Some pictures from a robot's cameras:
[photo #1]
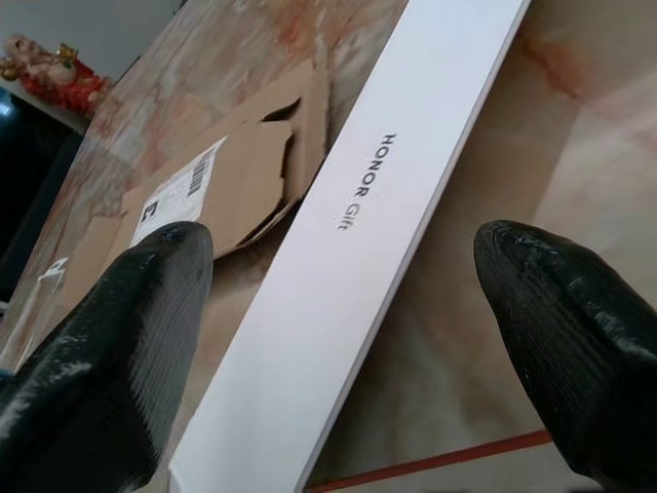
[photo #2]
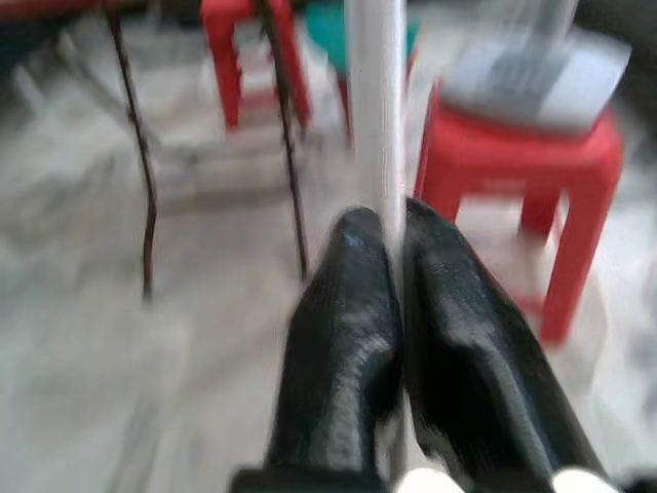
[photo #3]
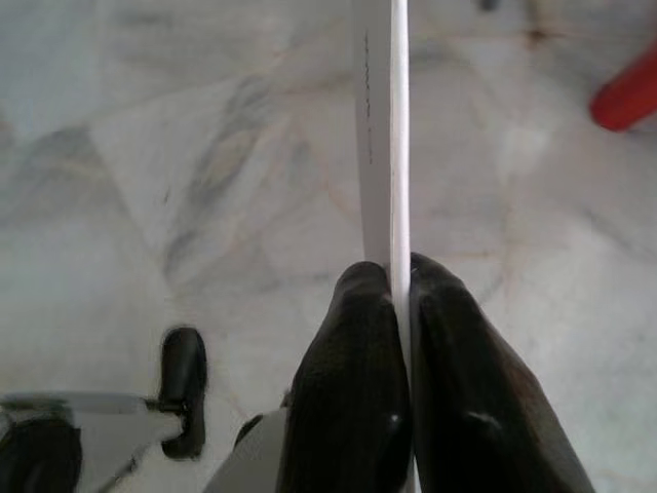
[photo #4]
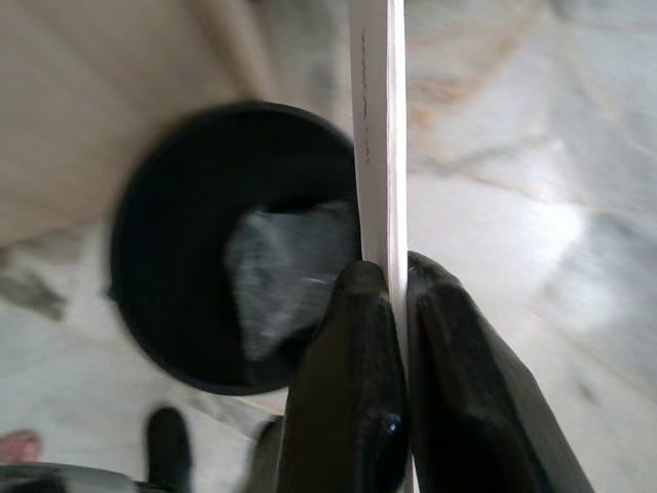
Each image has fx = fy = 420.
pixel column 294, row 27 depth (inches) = 32.8
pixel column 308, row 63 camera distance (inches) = 32.1
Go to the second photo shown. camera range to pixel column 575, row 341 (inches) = 37.9
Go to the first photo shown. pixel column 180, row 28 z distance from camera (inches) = 26.9
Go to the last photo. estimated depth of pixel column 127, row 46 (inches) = 12.8
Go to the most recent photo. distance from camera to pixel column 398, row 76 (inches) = 3.0
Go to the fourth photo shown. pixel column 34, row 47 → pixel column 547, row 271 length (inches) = 28.2
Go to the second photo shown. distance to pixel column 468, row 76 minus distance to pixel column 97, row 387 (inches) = -6.9
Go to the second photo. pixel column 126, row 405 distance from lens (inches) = 36.3
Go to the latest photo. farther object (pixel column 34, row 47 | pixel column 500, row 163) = pixel column 500, row 163
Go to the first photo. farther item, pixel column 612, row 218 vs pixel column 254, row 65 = pixel column 254, row 65
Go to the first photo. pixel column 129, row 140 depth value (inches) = 23.7
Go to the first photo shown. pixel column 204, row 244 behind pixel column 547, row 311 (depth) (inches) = 1.1
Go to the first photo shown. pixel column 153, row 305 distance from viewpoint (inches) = 2.6
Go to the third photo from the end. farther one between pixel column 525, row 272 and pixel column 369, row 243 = pixel column 525, row 272
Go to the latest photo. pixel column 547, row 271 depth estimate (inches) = 26.8
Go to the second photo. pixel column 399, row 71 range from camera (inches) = 3.1
